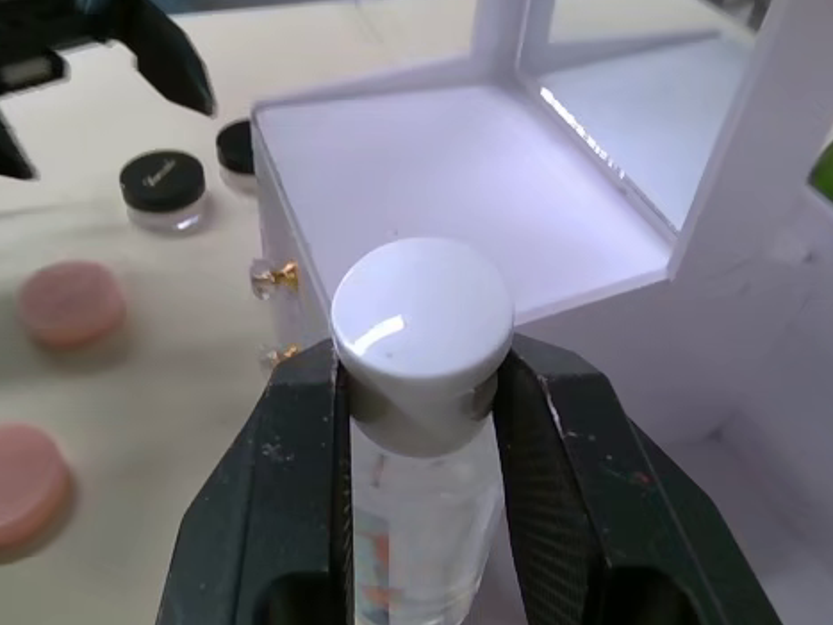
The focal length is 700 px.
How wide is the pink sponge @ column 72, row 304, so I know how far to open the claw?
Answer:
About 5.6 centimeters, judging by the image.
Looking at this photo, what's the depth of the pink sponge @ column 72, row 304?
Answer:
The depth is 39.7 centimeters.
